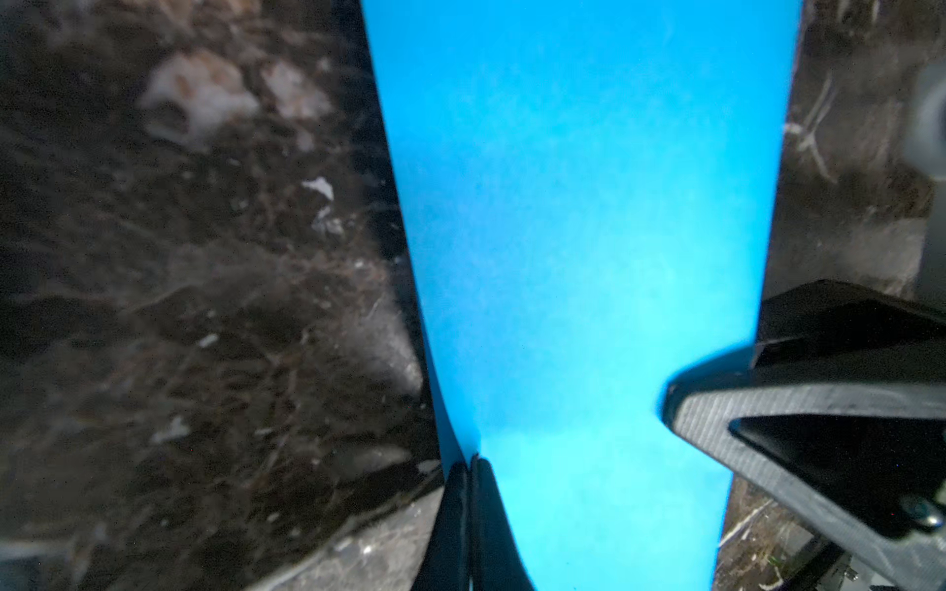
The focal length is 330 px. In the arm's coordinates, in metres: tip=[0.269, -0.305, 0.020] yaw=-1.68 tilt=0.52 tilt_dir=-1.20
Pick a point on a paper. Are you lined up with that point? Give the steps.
Paper: pixel (562, 230)
Spot straight below the gripper: (457, 462)
Offset right in the image ≈ 0.022 m
Offset up in the image ≈ 0.066 m
Image right, in the arm's axes = (cos(yaw), sin(yaw)) = (cos(-1.68), sin(-1.68)) = (-0.109, -0.994)
Image up, in the arm's axes = (-sin(yaw), cos(yaw)) = (0.994, -0.109)
Move = offset right × image right + offset up × image up = 0.022 × (-0.109, -0.994) + 0.066 × (0.994, -0.109) = (0.063, -0.029) m
Goal = tip + move = (0.269, -0.305) + (0.063, -0.029) = (0.332, -0.334) m
Distance to move = √(0.063² + (-0.029)²) = 0.069 m
Lined up (within 0.02 m)? 0.069 ≥ 0.02, so no
